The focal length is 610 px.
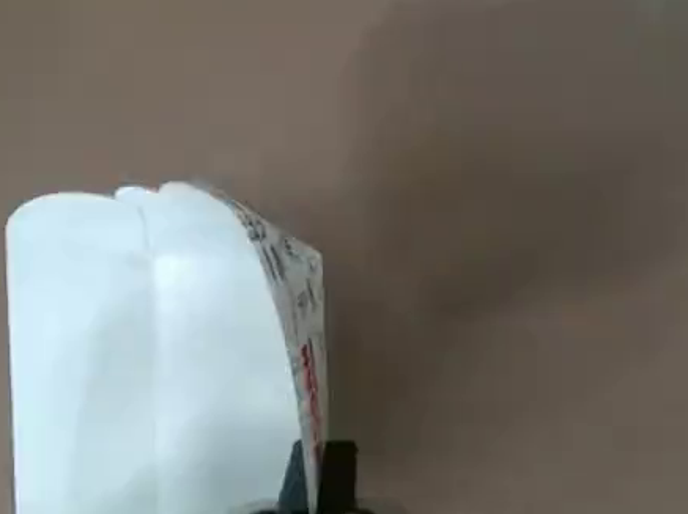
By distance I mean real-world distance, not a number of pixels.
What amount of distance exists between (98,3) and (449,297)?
222 millimetres

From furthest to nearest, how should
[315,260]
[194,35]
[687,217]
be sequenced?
[194,35] → [687,217] → [315,260]

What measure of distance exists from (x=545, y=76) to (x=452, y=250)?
8.8cm

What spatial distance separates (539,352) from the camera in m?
0.296

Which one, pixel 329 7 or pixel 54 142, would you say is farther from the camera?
pixel 54 142

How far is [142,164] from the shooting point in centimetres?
31.8

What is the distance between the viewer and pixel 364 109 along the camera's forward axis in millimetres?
278

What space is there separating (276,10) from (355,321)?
0.155 metres

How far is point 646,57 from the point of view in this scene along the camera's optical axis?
241mm

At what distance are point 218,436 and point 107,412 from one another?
3.7cm

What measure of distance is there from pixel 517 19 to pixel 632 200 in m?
0.092

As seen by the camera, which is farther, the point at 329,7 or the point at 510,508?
the point at 510,508

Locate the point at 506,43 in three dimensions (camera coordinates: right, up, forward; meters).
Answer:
(0.068, 0.090, 0.253)

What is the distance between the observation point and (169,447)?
0.205m

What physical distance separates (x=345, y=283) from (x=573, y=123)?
132 mm

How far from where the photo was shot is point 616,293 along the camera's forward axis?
27.6cm

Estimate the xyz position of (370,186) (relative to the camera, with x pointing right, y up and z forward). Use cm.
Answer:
(1.3, 3.4, 29.0)

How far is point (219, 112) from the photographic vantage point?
29.7cm

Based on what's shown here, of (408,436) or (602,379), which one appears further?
(408,436)

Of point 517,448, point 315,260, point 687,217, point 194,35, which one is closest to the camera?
point 315,260

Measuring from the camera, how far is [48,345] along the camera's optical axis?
0.653 ft

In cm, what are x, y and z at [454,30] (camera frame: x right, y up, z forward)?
(4.7, 9.7, 25.7)

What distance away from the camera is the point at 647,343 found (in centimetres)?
28.0
